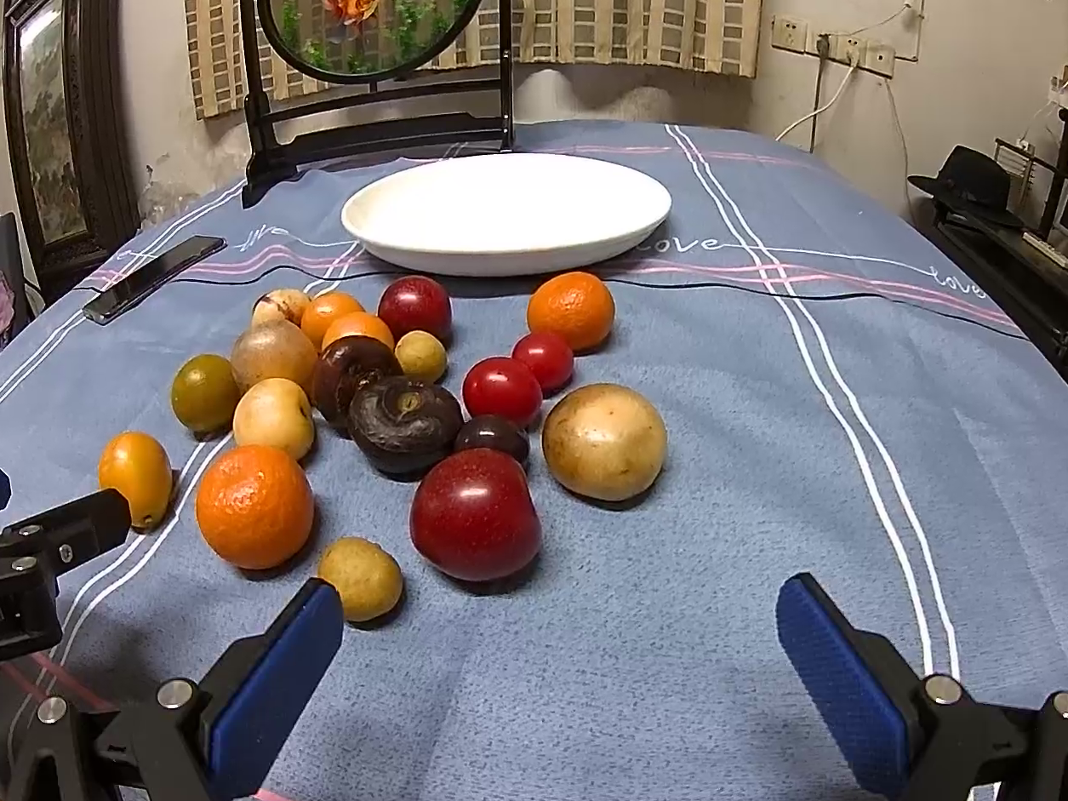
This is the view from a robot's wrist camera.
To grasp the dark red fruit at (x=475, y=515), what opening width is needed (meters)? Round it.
0.04
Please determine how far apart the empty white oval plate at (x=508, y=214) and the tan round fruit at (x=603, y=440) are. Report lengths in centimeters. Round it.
30
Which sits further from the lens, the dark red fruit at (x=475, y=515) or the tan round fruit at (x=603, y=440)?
tan round fruit
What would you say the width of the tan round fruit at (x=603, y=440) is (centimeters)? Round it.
5
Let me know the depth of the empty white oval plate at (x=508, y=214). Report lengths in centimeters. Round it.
41
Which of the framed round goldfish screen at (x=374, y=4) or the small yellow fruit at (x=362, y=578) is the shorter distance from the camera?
small yellow fruit
